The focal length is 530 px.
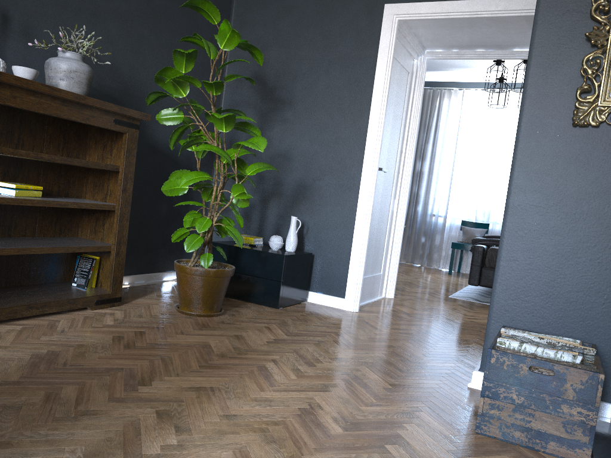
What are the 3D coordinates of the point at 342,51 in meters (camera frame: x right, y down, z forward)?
(0.28, -1.42, 4.05)

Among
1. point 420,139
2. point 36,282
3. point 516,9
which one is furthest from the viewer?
point 420,139

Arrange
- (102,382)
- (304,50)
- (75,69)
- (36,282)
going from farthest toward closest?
(304,50), (36,282), (75,69), (102,382)

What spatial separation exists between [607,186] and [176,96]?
7.84 ft

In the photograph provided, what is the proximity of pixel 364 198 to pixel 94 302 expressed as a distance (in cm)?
199

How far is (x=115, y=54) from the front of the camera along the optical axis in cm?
344

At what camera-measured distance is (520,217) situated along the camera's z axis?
245 cm

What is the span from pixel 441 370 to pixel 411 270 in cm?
481

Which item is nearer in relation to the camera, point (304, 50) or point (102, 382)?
point (102, 382)

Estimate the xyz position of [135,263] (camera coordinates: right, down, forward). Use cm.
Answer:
(-125, 19, 388)

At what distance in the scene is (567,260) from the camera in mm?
2363

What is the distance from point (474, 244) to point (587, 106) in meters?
3.46

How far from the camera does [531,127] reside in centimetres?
242

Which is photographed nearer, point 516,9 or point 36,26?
point 36,26

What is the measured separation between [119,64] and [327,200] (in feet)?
5.74

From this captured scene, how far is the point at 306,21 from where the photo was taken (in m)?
4.18

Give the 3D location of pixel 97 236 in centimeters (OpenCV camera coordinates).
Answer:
(-128, -1, 326)

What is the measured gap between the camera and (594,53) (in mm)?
2281

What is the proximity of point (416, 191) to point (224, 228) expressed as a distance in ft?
18.2

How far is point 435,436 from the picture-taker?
6.22 ft

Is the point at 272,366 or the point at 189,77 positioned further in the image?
the point at 189,77

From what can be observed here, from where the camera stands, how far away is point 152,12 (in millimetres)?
3675

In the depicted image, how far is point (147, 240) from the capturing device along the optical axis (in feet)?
13.0
